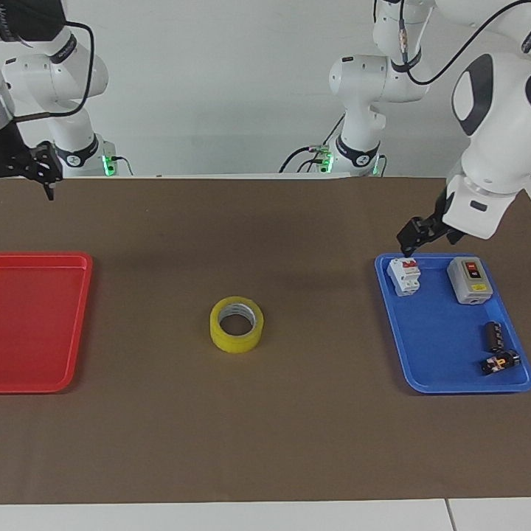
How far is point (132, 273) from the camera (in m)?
1.056
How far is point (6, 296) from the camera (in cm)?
101.1
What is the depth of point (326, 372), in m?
0.923
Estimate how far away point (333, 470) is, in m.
0.814
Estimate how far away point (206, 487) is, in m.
0.793
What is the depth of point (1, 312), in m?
0.989
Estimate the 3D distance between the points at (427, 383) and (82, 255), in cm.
79.1
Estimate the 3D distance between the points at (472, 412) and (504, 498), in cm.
15.1
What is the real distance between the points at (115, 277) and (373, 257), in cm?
61.5
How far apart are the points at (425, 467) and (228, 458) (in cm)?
35.6
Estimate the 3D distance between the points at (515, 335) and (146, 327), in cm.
78.5
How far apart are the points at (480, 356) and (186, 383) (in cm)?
61.4
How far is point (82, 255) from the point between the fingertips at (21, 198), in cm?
34.8
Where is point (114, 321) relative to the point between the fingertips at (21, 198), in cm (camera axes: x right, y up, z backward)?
8.5, -22.7, -26.6
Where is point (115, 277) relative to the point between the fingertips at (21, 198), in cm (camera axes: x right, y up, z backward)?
7.3, -13.4, -32.8
